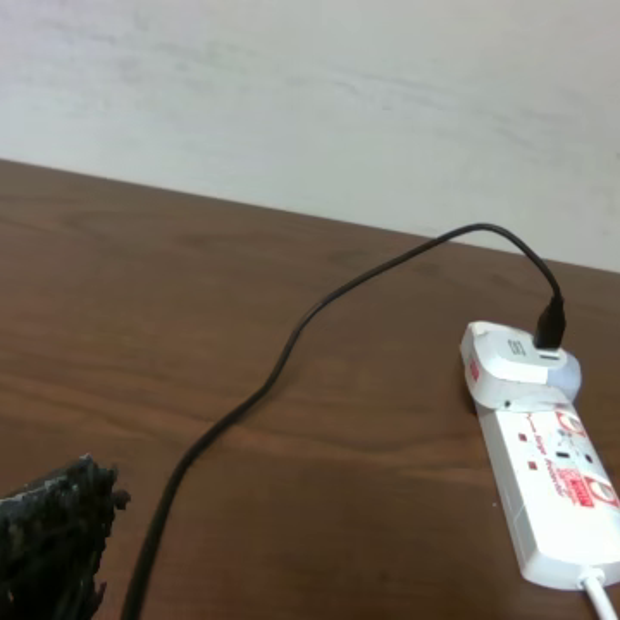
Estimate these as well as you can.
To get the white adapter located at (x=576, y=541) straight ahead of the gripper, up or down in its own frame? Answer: Down.
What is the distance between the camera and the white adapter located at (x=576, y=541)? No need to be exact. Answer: 27 cm.
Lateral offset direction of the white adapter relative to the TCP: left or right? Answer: Right.
